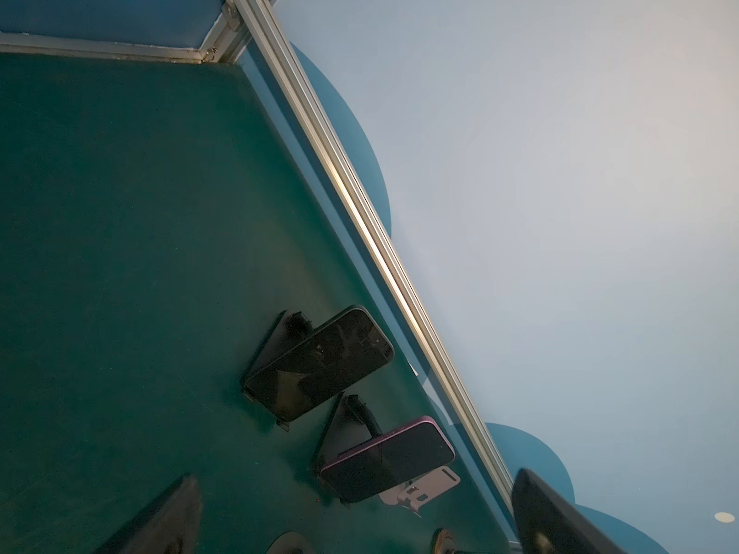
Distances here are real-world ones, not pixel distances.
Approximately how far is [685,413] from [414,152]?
0.555 m

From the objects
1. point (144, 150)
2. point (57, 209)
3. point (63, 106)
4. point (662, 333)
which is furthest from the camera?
point (662, 333)

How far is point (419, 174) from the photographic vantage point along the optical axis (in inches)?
18.88

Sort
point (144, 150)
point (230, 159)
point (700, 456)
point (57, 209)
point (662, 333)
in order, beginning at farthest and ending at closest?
point (700, 456)
point (662, 333)
point (230, 159)
point (144, 150)
point (57, 209)

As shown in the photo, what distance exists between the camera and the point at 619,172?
398 mm

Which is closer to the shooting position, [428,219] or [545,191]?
[545,191]

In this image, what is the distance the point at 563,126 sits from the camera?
0.400 m

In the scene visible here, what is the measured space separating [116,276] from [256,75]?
0.369 metres

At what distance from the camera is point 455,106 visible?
432mm

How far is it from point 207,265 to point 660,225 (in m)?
0.539

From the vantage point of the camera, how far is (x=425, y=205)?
0.494m

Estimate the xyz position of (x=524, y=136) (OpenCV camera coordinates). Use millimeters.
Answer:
(195, -163, 417)

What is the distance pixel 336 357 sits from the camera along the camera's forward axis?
0.294 meters

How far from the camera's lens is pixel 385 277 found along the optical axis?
511 mm

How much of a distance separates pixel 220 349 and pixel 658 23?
535 mm

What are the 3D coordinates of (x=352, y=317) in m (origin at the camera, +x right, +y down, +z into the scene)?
(-0.016, 0.036, 0.279)

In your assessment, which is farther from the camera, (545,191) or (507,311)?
(507,311)

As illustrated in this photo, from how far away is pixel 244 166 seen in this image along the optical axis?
1.384ft

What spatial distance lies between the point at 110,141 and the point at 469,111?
15.95 inches

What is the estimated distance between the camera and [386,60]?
0.438 m

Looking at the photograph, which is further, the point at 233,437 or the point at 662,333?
the point at 662,333

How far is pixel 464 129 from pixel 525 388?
42.3cm

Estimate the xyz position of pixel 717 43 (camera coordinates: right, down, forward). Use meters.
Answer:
(0.333, -0.208, 0.336)
